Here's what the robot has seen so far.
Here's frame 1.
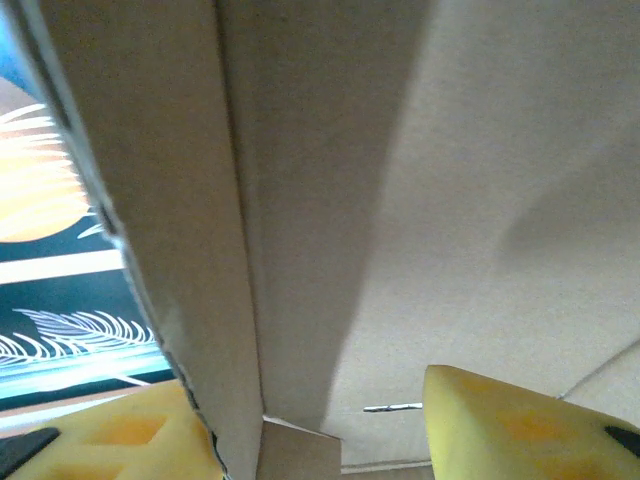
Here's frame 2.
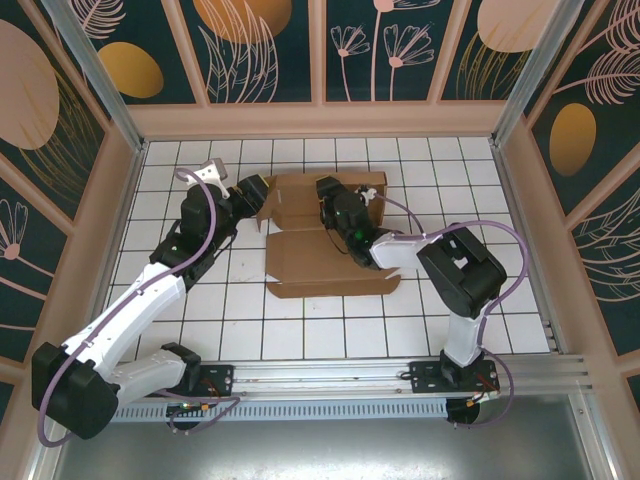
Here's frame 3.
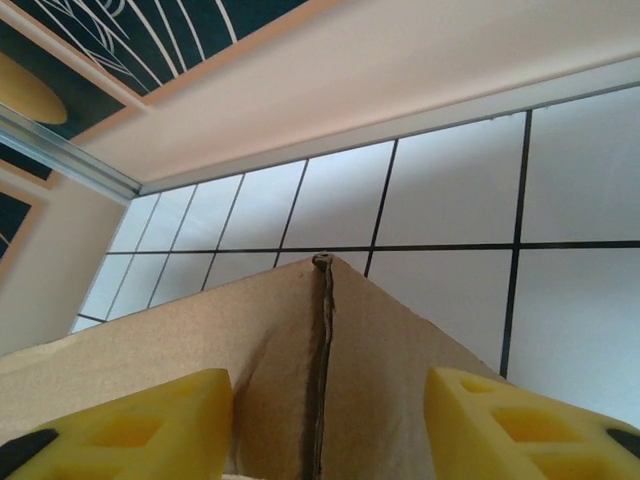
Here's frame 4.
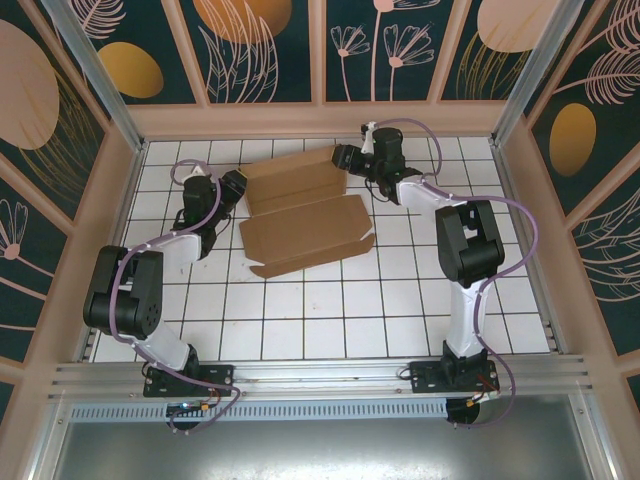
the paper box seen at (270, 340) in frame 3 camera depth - 9.0 cm.
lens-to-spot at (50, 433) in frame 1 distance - 6.4 cm.
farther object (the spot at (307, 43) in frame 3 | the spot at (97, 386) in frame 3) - The spot at (307, 43) in frame 3.
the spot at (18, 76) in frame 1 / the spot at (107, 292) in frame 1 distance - 33.4 cm.
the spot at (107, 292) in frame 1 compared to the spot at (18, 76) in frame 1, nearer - The spot at (18, 76) in frame 1.
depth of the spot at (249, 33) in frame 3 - 31.7 cm.
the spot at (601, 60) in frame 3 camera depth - 24.0 cm.
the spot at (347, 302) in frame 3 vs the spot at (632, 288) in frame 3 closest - The spot at (347, 302) in frame 3.
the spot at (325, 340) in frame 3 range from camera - 8.4 cm.
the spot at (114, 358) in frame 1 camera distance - 71.4 cm.
